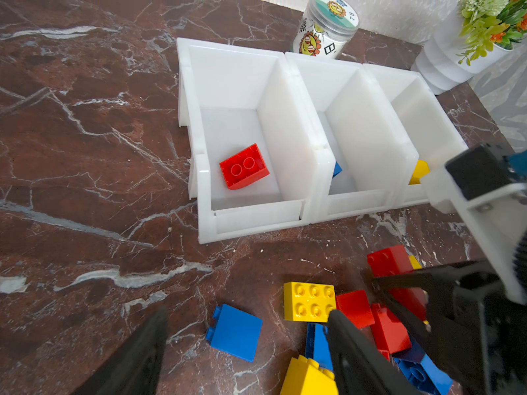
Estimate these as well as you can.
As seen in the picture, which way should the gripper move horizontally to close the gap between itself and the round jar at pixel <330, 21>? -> Right
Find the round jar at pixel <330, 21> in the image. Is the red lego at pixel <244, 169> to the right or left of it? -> Left
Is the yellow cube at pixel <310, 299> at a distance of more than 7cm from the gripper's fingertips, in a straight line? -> Yes
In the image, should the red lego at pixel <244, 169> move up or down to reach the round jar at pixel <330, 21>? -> Up
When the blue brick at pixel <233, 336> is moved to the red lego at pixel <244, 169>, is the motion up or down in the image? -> Up
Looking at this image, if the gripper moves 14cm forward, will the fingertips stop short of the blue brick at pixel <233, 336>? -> No
